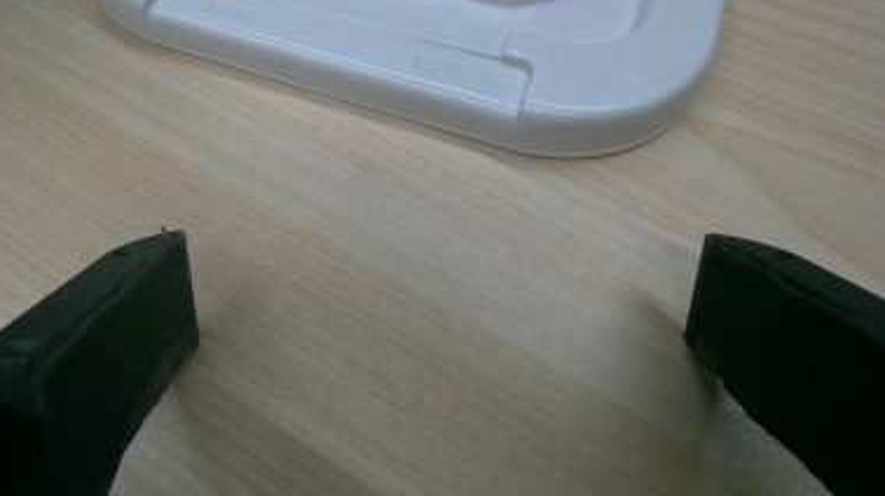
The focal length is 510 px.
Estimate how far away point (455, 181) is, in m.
0.112
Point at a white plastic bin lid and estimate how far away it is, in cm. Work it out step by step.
Position in the image: (527, 40)
Edges: (167, 45), (715, 45)
Span in pixels = 715 - 167 = 548 px
Real span ~ 13.1 cm
Distance from the camera = focal length * real span / span in pixels = 510 * 13.1 / 548 = 12.2 cm
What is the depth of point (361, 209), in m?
0.109
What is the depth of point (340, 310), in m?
0.099
